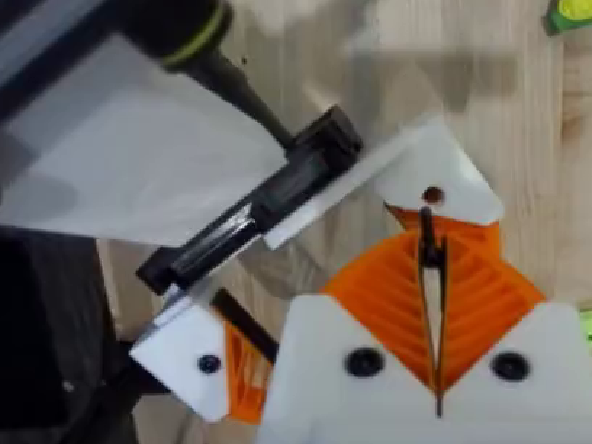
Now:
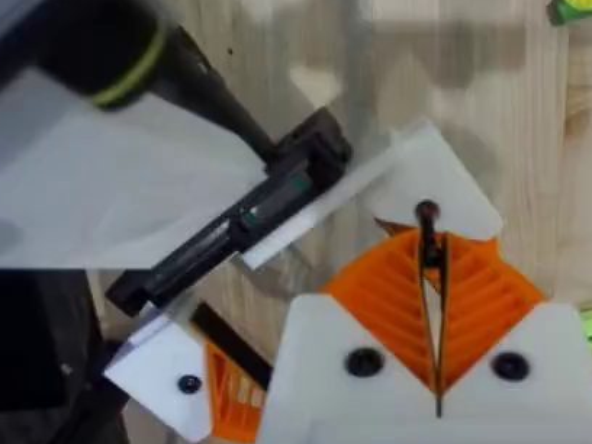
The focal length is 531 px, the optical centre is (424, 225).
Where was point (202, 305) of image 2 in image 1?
[221, 290]
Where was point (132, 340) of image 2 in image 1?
[157, 321]
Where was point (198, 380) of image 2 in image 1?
[217, 360]
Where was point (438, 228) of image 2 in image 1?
[443, 216]
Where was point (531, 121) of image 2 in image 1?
[529, 126]
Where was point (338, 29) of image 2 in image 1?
[346, 40]
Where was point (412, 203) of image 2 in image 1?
[420, 190]
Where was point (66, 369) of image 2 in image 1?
[67, 386]
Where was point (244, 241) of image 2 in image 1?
[266, 223]
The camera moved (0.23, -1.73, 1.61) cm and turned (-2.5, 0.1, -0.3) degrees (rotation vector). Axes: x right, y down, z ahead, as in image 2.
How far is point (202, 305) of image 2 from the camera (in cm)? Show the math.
In image 1: (221, 290)
Lens distortion: small
Corrected for the turn = (221, 290) rotated by (2.5, -0.1, 0.3) degrees = (221, 266)
Disparity in y = 266 − 305 = -39 px
Pixels from centre = 266 − 225 = 41 px
Depth = (focal length × move down − pixels from centre × move ahead) / disparity = (531 × (-1.73) − 41 × 1.61) / (-39) = (-918.63 − 66.01) / (-39) = -984.64 / (-39) = 25.2 cm
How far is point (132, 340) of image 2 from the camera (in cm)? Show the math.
In image 1: (157, 321)
Lens distortion: small
Corrected for the turn = (157, 321) rotated by (2.5, -0.1, 0.3) degrees = (157, 296)
Disparity in y = 296 − 340 = -44 px
Pixels from centre = 296 − 225 = 71 px
Depth = (focal length × move down − pixels from centre × move ahead) / disparity = (531 × (-1.73) − 71 × 1.61) / (-44) = (-918.63 − 114.31) / (-44) = -1032.94 / (-44) = 23.5 cm
